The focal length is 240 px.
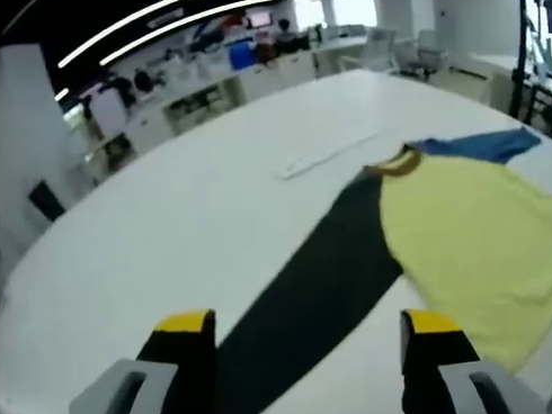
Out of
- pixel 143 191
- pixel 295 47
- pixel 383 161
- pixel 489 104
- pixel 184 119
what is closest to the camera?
pixel 383 161

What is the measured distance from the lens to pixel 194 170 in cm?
60.0

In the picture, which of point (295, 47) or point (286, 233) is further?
point (295, 47)

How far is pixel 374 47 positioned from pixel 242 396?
2533 mm

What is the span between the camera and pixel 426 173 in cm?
36.0

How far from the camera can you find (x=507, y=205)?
25.3 centimetres

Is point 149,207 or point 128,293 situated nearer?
point 128,293

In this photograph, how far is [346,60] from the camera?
1.90 metres

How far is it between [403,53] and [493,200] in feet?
11.45

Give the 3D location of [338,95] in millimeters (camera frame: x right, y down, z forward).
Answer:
(213, -402, 765)

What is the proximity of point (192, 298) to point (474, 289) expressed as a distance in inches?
14.77

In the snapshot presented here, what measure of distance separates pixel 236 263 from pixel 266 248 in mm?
51

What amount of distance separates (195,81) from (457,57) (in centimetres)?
446.5

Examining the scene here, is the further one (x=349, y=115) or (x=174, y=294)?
(x=349, y=115)

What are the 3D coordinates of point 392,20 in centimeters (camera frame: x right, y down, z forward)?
(191.2, -333.8, 287.4)

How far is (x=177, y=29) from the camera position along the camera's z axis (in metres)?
4.05

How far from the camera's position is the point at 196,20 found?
3980 millimetres

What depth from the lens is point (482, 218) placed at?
257 millimetres

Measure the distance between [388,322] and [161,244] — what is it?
40.0 cm

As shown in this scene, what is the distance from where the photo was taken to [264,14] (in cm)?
380.4

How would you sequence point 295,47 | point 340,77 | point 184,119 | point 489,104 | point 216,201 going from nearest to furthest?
point 216,201 → point 340,77 → point 489,104 → point 295,47 → point 184,119

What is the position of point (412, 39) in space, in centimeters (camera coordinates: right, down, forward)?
(184.9, -242.9, 236.3)

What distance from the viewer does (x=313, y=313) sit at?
25.2 cm
